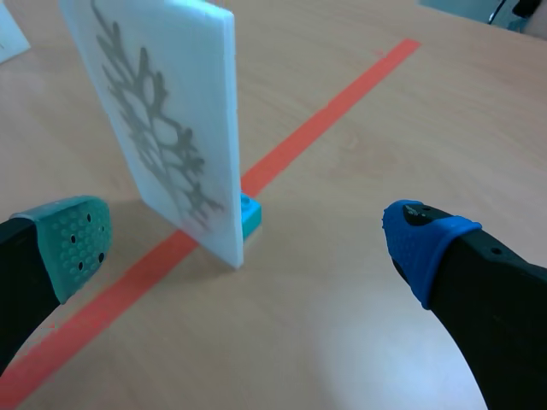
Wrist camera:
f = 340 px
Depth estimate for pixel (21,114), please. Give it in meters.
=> 0.302 m
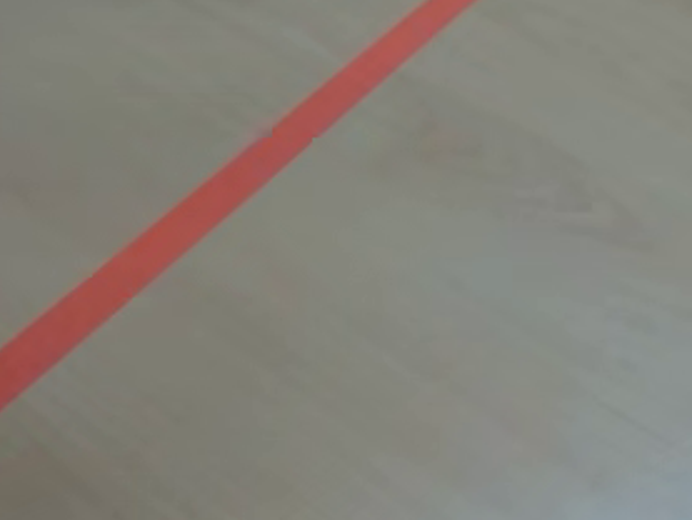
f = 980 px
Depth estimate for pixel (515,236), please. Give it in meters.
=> 0.410 m
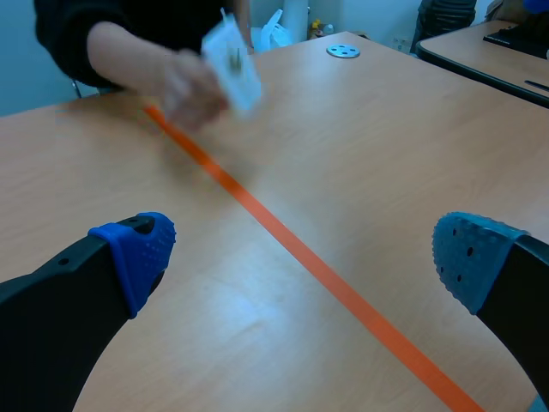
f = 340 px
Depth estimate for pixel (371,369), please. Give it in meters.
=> 0.269 m
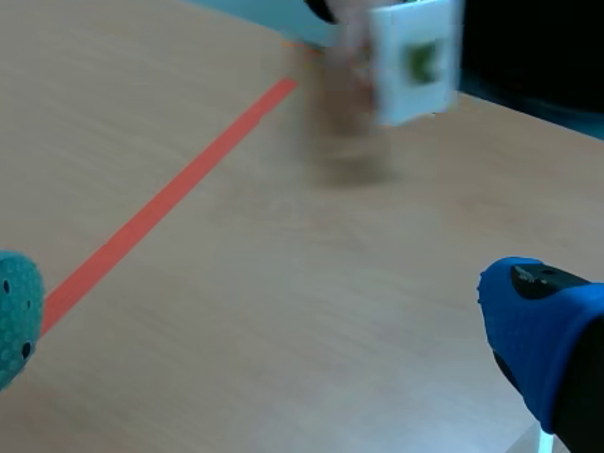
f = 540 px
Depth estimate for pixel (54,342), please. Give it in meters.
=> 0.346 m
